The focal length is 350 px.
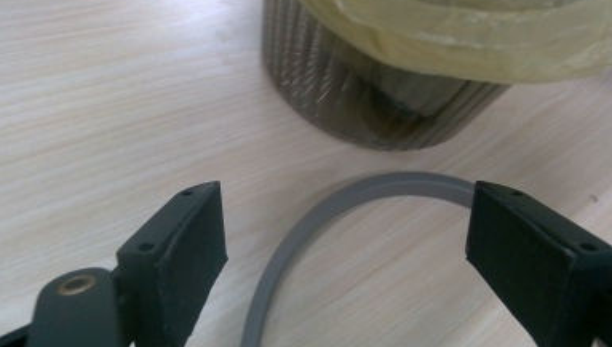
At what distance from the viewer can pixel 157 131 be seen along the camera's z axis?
20.1cm

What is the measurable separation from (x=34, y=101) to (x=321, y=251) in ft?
0.59

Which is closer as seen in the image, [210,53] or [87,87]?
[87,87]

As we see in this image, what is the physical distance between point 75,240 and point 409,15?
0.18 m

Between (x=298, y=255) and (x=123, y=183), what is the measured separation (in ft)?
0.32

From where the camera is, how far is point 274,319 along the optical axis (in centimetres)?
16.5

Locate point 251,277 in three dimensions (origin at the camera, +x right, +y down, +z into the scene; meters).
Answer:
(-0.027, 0.052, 0.172)

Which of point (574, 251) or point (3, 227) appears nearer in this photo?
point (574, 251)

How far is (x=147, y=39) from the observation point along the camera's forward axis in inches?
9.17

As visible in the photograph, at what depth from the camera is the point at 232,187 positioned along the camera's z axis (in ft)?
0.64

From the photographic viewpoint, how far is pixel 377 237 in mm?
197

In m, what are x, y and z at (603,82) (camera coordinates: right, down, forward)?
(0.287, -0.088, 0.330)

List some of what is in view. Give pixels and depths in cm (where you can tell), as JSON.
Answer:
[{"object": "puffy yellow bag liner", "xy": [486, 27], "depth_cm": 13.0}, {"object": "ribbed grey bin", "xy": [373, 101], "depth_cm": 19.0}, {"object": "flat grey ring", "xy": [325, 229]}]

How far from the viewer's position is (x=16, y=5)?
22.3 centimetres

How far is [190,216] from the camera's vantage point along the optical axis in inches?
3.19

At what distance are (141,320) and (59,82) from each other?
7.57 inches

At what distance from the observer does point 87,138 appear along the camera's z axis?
19.0cm

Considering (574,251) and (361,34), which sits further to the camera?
(361,34)
